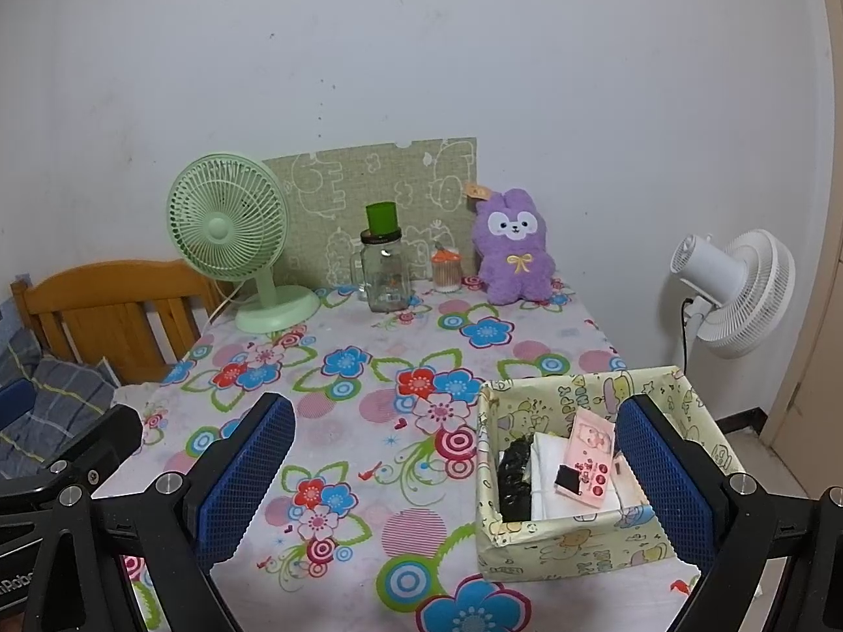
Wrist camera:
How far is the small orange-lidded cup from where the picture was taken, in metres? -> 0.747 metres
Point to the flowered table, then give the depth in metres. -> (354, 412), 0.464 metres
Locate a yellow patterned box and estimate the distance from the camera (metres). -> (577, 550), 0.222 metres
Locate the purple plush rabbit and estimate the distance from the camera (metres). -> (514, 249), 0.696 metres
